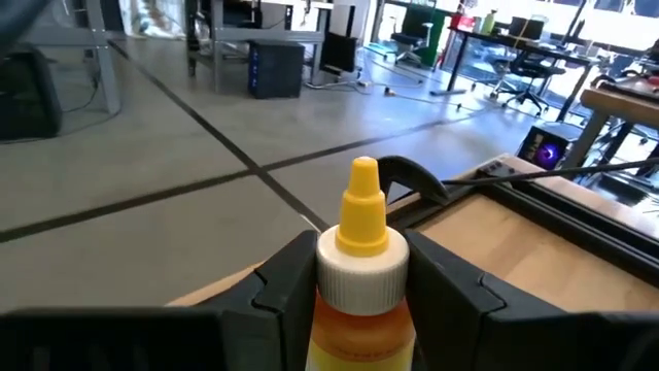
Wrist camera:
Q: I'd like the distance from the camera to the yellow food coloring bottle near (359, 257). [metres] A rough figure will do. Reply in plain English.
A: The yellow food coloring bottle near (359, 257) sits 0.09 metres from the camera.
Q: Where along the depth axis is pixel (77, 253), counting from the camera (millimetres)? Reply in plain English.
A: In this image, the depth of pixel (77, 253) is roughly 1278 millimetres.
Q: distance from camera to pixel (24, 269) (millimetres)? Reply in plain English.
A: The camera is separated from pixel (24, 269) by 1185 millimetres.
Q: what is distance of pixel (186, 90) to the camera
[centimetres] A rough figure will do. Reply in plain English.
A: The range from the camera to pixel (186, 90) is 292 centimetres.
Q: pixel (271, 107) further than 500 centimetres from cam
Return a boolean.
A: False
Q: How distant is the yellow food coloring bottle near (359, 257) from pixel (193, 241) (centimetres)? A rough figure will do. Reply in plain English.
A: The distance of pixel (193, 241) from the yellow food coloring bottle near (359, 257) is about 146 centimetres.
